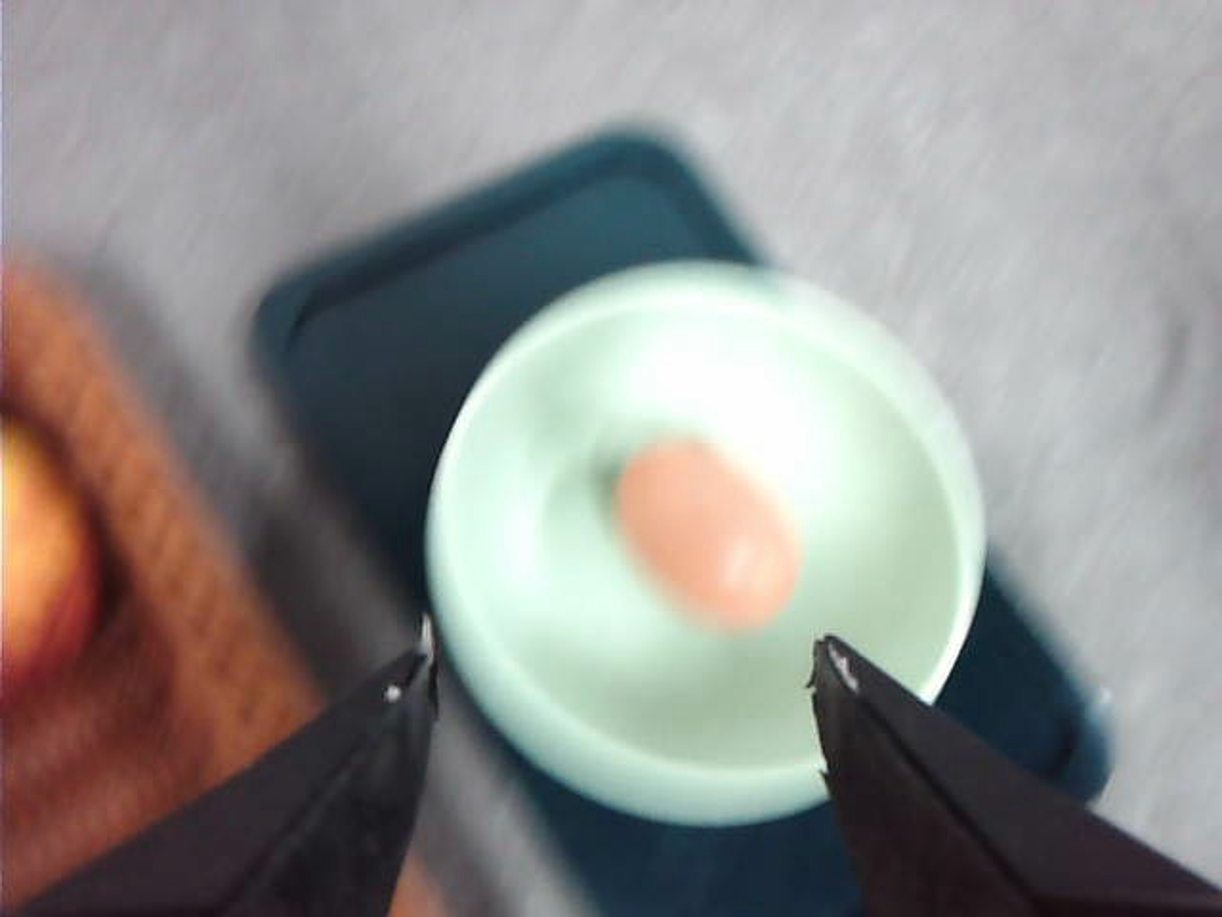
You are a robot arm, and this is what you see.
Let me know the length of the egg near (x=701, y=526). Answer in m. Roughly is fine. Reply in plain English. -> About 0.06 m.
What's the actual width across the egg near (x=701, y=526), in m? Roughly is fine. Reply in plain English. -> The egg near (x=701, y=526): about 0.04 m.
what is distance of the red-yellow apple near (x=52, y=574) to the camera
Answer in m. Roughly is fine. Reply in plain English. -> Around 0.20 m.
